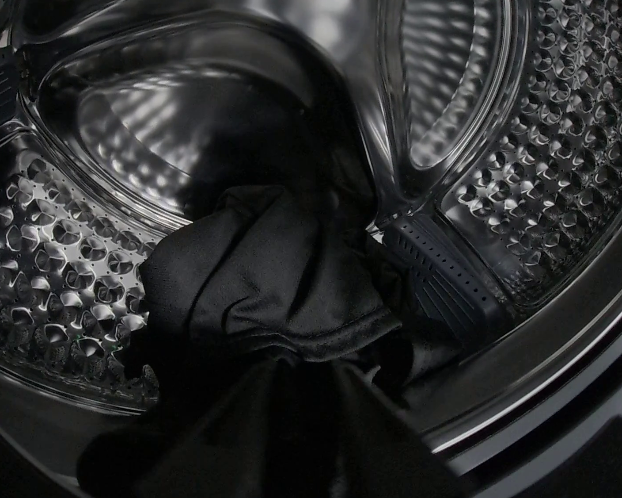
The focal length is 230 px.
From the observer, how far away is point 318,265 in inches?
4.95

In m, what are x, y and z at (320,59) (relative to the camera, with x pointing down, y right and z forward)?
(-0.141, 0.009, 0.140)

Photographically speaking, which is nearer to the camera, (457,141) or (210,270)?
(210,270)

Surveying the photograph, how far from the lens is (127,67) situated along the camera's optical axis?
4.37 inches

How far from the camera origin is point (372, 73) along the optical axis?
15.2cm

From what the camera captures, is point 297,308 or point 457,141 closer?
point 297,308

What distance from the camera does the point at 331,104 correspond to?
6.68 inches

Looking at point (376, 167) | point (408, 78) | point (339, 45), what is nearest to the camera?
point (339, 45)

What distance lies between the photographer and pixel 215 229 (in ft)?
0.399

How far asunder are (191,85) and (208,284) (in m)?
0.149

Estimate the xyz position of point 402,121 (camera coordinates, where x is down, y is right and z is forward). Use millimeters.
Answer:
(-119, 87, 191)

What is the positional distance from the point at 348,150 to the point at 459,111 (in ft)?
0.457

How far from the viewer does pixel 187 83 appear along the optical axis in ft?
0.437

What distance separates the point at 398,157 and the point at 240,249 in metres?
0.193

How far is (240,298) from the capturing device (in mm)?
106

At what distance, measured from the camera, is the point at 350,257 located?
135 mm

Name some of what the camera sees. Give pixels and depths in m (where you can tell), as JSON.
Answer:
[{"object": "glossy black garment", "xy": [263, 283], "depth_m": 0.111}, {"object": "dimpled steel drum", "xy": [583, 124]}]

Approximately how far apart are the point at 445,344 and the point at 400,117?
0.189 m
